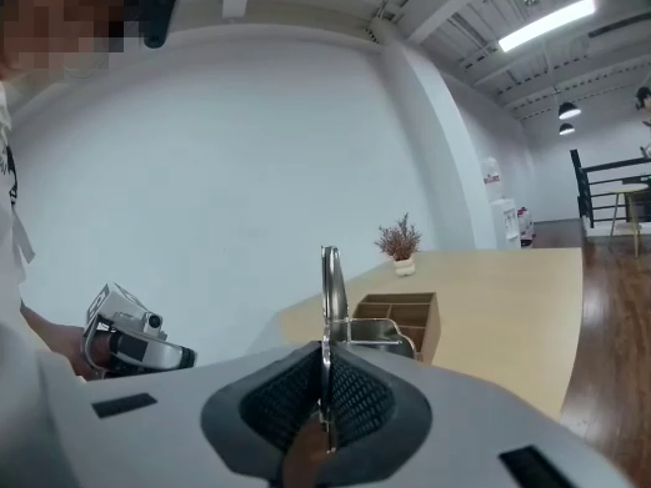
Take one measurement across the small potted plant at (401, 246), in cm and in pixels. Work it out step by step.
True span ≈ 16.7 cm
Opposite edges: (388, 255), (420, 235)
Span in pixels = √((420 - 388)² + (255 - 235)²) = 38 px
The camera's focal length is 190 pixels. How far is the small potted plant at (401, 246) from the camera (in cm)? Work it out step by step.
Depth = focal length × true span / span in pixels = 190 × 16.7 / 38 = 83.5 cm
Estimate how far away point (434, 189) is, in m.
1.349
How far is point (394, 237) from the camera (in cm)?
78.6
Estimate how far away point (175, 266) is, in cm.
70.5
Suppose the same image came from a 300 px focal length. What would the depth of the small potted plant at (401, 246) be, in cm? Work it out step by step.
Depth = focal length × true span / span in pixels = 300 × 16.7 / 38 = 131.8 cm
